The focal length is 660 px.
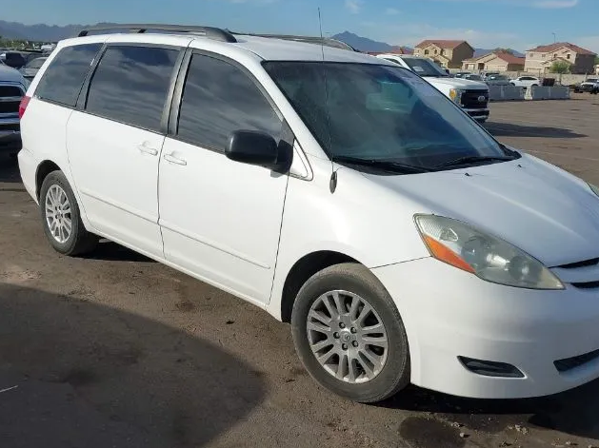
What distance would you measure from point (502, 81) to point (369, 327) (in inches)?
1954

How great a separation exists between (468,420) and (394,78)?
2479mm

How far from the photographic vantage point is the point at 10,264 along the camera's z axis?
5.48 metres

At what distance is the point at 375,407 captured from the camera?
3486mm

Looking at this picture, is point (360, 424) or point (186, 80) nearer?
point (360, 424)

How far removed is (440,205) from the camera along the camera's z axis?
332 centimetres

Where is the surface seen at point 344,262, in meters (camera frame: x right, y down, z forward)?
(0.24, 0.21, 3.48)

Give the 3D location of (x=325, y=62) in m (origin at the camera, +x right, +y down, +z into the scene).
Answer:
(0.17, -1.07, 4.41)

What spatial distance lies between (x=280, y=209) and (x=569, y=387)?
1.73 metres

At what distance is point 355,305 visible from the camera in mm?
3393

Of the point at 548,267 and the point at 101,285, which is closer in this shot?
the point at 548,267

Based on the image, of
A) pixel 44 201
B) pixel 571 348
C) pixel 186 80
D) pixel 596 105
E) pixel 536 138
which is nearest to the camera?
pixel 571 348

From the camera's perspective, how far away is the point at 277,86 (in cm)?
395

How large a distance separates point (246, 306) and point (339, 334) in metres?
1.41

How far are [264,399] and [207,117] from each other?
1.80 m

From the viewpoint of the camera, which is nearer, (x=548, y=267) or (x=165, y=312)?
(x=548, y=267)

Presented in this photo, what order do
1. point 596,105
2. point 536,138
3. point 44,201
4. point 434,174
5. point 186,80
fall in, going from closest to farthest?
point 434,174 < point 186,80 < point 44,201 < point 536,138 < point 596,105

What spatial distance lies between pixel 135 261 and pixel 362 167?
2.75 meters

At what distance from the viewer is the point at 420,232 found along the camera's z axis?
3186 millimetres

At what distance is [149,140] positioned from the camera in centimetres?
453

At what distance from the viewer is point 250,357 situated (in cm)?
402

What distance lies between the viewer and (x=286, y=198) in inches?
144

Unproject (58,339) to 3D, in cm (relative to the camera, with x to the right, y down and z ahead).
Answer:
(-150, 72, 415)
